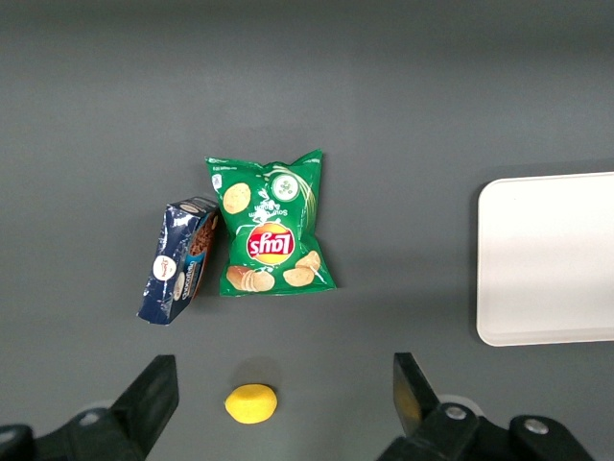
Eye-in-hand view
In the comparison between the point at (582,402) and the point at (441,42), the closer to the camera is the point at (441,42).
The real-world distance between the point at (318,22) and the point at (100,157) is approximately 358 millimeters.
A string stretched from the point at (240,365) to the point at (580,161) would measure 592 millimeters.
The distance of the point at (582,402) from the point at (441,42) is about 604 millimeters.
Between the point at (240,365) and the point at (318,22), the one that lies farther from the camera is the point at (240,365).
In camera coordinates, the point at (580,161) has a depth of 531 millimeters.
